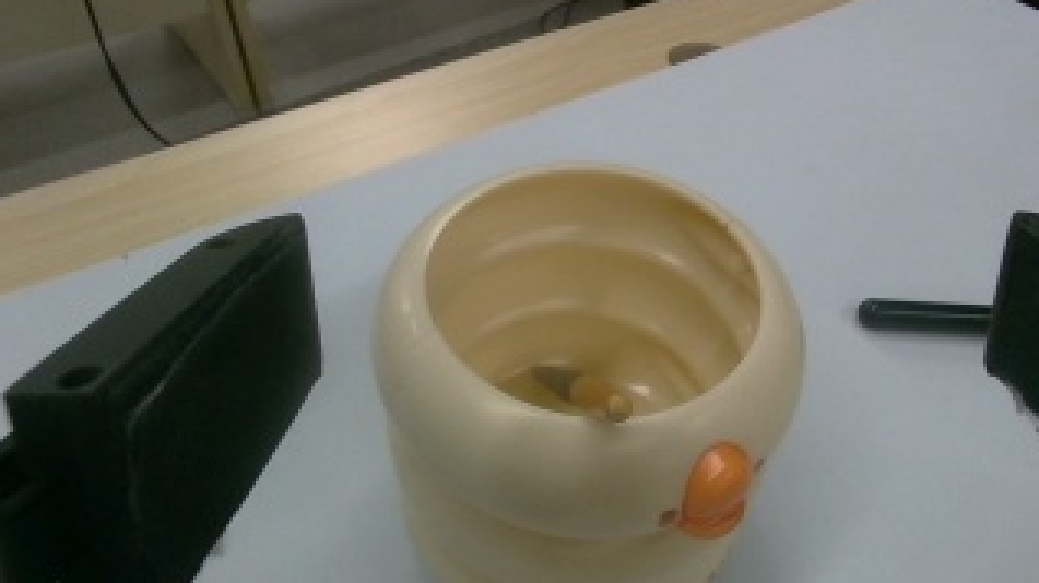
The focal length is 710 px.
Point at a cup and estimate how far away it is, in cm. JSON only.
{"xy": [588, 335], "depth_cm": 23.3}
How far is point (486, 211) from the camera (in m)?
0.189
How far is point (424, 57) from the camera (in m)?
1.654
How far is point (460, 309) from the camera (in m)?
0.204
